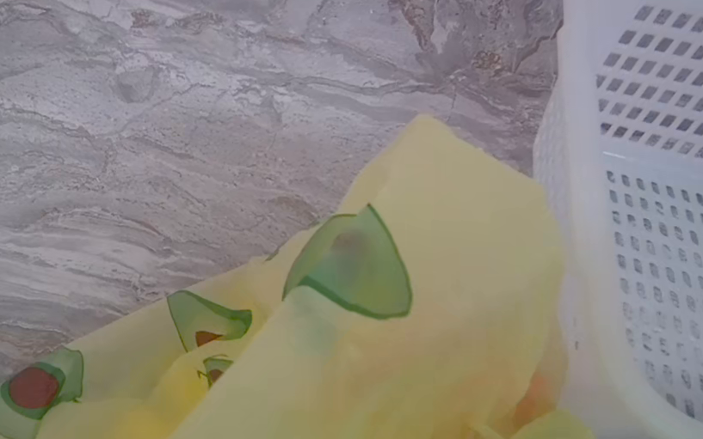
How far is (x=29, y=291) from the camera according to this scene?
0.291 metres

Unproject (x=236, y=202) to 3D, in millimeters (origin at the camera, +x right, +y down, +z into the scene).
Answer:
(-74, -10, 363)

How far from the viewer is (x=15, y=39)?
37.7 centimetres

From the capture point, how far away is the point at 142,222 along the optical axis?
33.6 cm

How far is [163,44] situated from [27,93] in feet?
0.344

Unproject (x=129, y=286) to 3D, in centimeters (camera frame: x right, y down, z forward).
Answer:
(-12.7, 3.6, 31.2)

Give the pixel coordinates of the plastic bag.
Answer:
[388, 395]

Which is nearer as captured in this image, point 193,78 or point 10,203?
point 10,203

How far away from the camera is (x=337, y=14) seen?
0.480 m

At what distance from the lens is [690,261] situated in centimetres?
44.1

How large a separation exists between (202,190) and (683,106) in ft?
0.999

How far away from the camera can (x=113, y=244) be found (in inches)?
12.67

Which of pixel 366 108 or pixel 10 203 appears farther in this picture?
pixel 366 108

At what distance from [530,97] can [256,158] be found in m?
0.213

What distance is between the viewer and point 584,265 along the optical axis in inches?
10.87

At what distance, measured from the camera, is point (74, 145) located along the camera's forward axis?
348mm

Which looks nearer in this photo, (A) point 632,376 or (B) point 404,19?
(A) point 632,376

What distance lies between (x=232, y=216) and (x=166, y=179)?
49 mm
